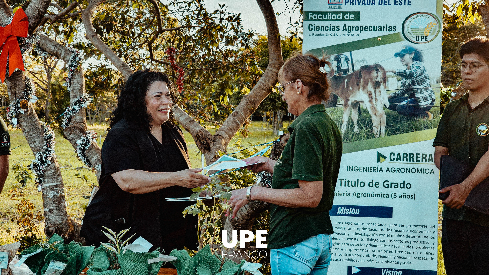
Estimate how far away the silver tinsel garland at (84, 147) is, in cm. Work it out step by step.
Endpoints: (93, 130), (87, 167)
Actual size: about 31.5 cm
Size in pixels = sqrt((93 - 87)^2 + (167 - 130)^2) = 37 px
Focal length: about 350 px
Depth = focal length * actual size / size in pixels = 350 * 31.5 / 37 = 298.0 cm
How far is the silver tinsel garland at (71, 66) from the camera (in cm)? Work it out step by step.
Endpoints: (75, 49), (69, 91)
Actual size: about 37.3 cm
Size in pixels = sqrt((75 - 69)^2 + (91 - 49)^2) = 42 px
Depth = focal length * actual size / size in pixels = 350 * 37.3 / 42 = 310.8 cm
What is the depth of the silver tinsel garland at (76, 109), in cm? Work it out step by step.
Endpoints: (90, 95), (61, 126)
Actual size: about 35.8 cm
Size in pixels = sqrt((90 - 61)^2 + (126 - 95)^2) = 42 px
Depth = focal length * actual size / size in pixels = 350 * 35.8 / 42 = 298.3 cm
